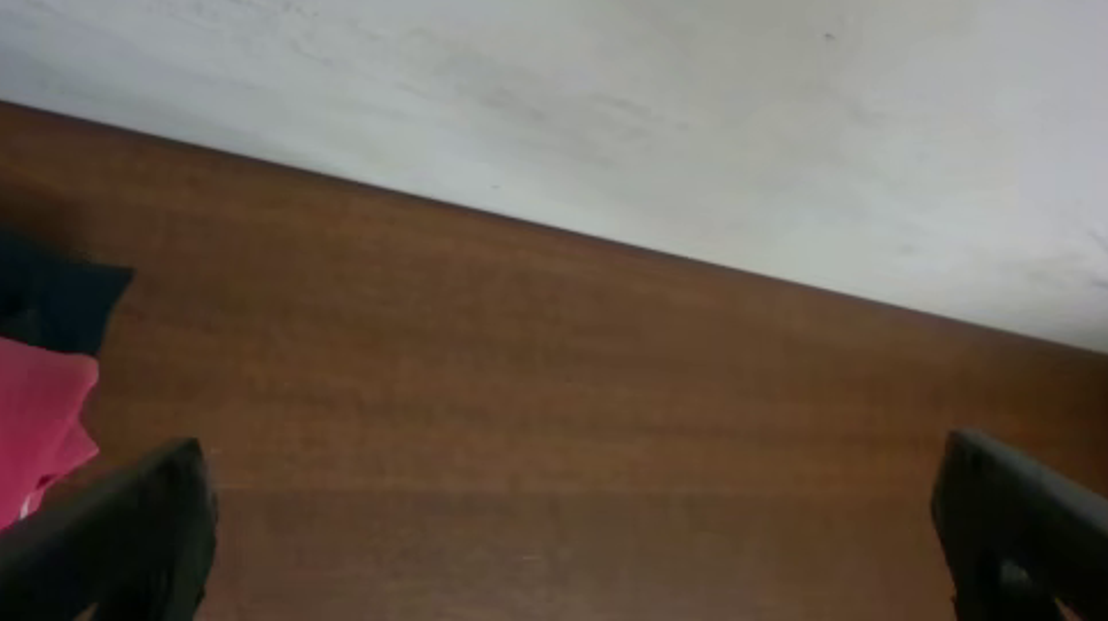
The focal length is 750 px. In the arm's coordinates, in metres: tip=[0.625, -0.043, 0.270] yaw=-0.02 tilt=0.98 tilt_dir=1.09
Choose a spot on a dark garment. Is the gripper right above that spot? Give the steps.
Dark garment: pixel (40, 296)
Going straight down, the gripper lands at: (205, 494)
Gap right in the picture ≈ -0.073 m
Gap up in the picture ≈ 0.066 m
Picture right, in the arm's axes = (cos(yaw), sin(yaw)) = (cos(-0.02), sin(-0.02)) = (1.000, -0.020)
Picture up, in the arm's axes = (-sin(yaw), cos(yaw)) = (0.020, 1.000)
Move = gap right × picture right + gap up × picture up = -0.073 × (1.000, -0.020) + 0.066 × (0.020, 1.000) = (-0.072, 0.067) m
Target = tip + move = (0.625, -0.043) + (-0.072, 0.067) = (0.553, 0.024) m
Length of the move = √((-0.072)² + 0.067²) = 0.098 m
Lined up (within 0.02 m)? 0.098 ≥ 0.02, so no
